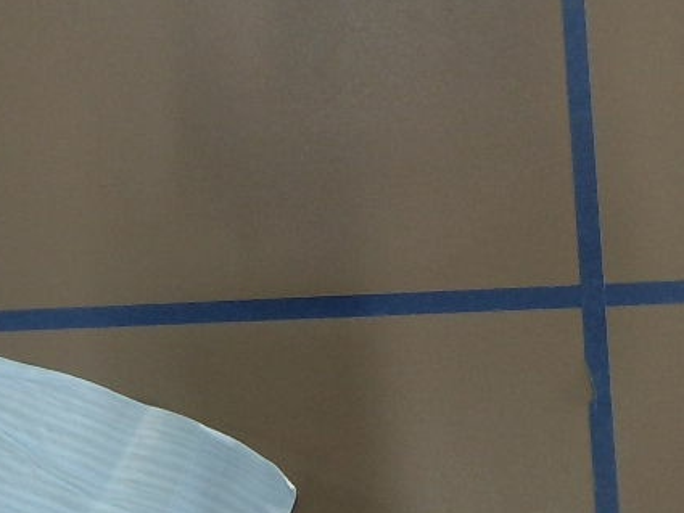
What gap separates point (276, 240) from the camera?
346mm

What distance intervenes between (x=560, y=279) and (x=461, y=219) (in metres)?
0.05

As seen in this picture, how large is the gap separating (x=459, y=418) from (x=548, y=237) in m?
0.09

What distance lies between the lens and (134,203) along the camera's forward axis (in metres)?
0.35

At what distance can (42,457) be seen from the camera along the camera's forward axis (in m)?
0.35

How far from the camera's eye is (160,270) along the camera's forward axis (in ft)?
1.15

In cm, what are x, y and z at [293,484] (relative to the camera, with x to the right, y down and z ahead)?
(-2.2, 10.4, 34.6)

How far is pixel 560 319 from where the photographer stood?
338mm

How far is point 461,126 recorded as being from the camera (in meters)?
0.34

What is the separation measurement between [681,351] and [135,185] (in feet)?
0.85

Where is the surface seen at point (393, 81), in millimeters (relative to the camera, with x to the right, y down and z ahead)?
(24, -82, 345)

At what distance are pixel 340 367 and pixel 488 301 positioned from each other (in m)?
0.07

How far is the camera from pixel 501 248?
1.115 ft

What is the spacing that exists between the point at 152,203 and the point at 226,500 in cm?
14.2

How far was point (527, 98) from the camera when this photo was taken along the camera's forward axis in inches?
13.41

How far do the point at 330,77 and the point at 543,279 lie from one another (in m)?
0.13

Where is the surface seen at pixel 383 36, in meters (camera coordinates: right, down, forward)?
(0.020, -0.104, 0.346)

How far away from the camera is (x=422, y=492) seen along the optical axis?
0.34 meters
